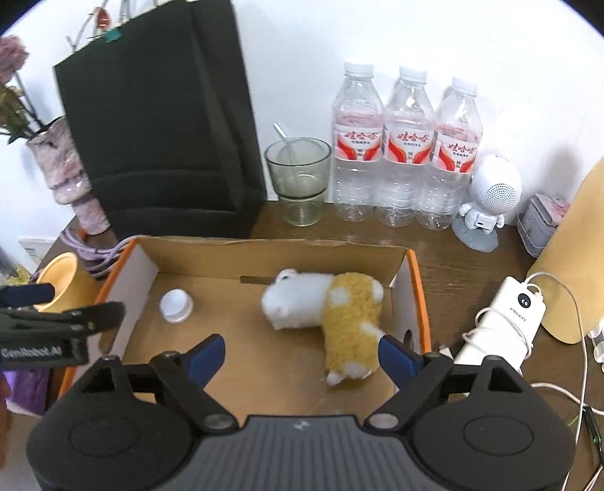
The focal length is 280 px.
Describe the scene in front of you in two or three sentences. A shallow, open cardboard box sits on a brown wooden surface, with a white and yellow plush toy and a small round white object inside it. Behind the box are a large black bag, a clear glass and three clear plastic bottles with red and white labels against a white wall. A vase of flowers stands on the left, and a white power strip, cables and a small white figure-like device are on the right.
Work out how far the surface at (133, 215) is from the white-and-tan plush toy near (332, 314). Roughly 33.1 cm in a straight line.
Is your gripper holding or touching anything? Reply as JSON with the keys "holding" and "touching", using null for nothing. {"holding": null, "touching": null}
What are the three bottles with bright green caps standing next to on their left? The bottles' caps are white, not green, and a clear drinking glass is to their left.
